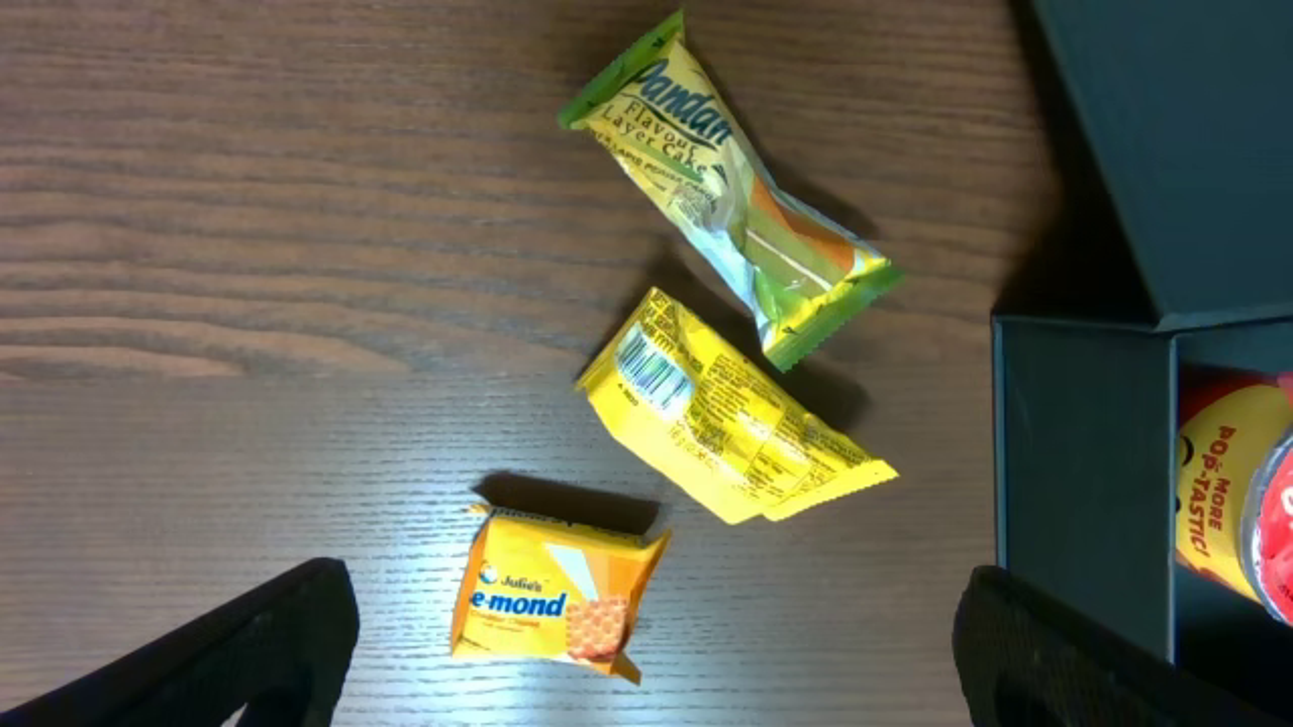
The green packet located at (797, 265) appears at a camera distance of 8.5 inches.
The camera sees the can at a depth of 7.5 inches.
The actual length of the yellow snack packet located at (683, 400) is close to 3.8 inches.
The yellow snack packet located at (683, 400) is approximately 1.9 inches in width.
